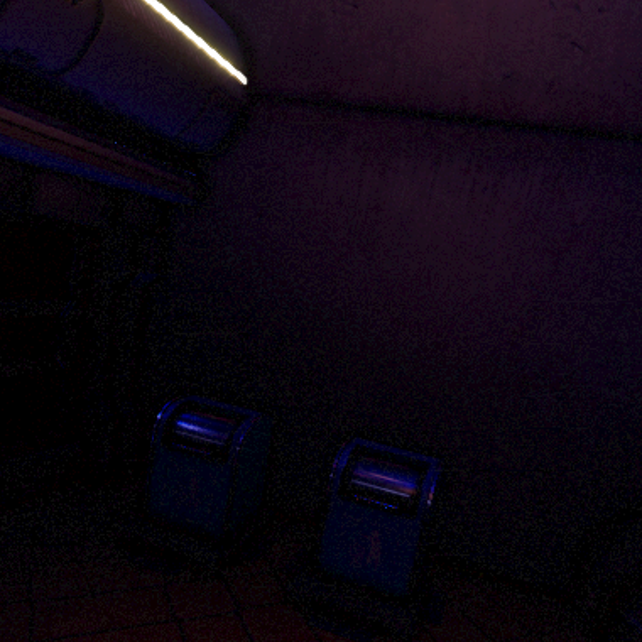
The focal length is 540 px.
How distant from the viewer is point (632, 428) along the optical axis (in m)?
4.45

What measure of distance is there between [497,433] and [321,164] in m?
3.02

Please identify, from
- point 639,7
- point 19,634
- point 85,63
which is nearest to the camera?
point 19,634

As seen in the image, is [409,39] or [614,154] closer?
[614,154]

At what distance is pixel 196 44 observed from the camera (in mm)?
4712

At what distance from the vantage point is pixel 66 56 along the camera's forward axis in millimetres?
3759

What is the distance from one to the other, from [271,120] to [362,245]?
4.95 ft

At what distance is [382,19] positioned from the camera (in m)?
5.11

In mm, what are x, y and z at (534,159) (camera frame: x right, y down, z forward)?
(1855, -1361, 4691)

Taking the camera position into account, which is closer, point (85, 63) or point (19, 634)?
point (19, 634)

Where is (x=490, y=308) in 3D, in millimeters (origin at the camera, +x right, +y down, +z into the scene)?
(1555, -96, 4833)

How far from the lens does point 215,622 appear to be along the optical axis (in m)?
3.68

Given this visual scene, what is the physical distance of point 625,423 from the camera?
4462 mm

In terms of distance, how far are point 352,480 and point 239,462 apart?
98cm

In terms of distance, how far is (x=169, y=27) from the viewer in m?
4.35

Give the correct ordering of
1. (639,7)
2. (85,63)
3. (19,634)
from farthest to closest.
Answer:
(639,7) > (85,63) > (19,634)

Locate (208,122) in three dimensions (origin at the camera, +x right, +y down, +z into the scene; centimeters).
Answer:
(-99, -176, 521)

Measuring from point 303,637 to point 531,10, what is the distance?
528cm

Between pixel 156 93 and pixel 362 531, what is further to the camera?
pixel 156 93

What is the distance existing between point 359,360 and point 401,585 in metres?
2.09

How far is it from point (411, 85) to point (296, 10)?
1.32m

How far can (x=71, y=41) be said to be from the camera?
146 inches

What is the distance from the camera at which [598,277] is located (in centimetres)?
453
